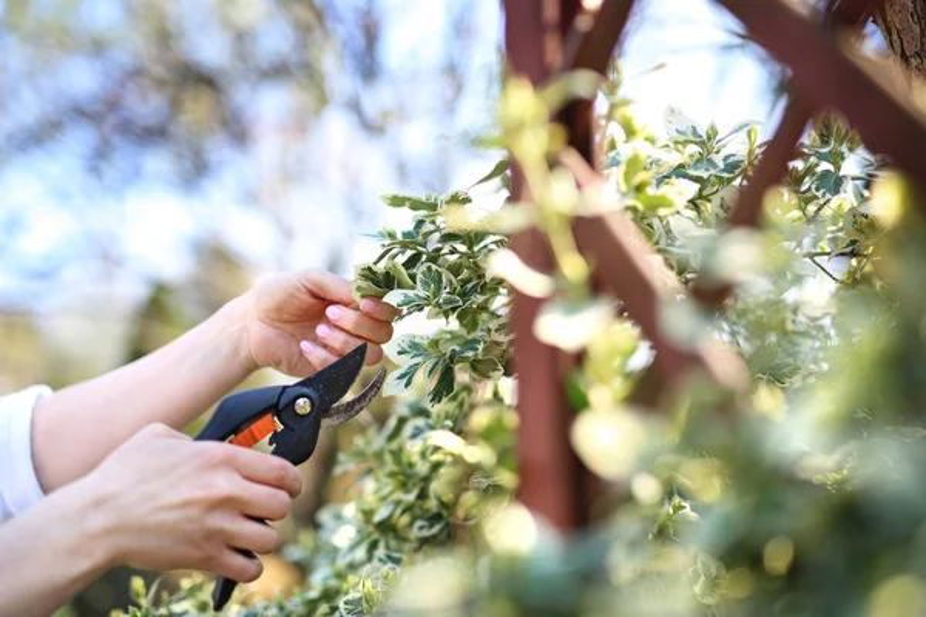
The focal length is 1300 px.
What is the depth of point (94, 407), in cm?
105.8
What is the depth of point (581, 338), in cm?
54.3
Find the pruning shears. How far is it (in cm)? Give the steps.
Location: (289, 420)
Edges: (215, 608), (360, 346)
Size in pixels = √((360 - 215)² + (608 - 346)²) = 299 px
Physical size ≈ 19.5 cm
Distance = focal length × physical size / size in pixels = 1300 × 19.5 / 299 = 84.8 cm
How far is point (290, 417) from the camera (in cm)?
84.8
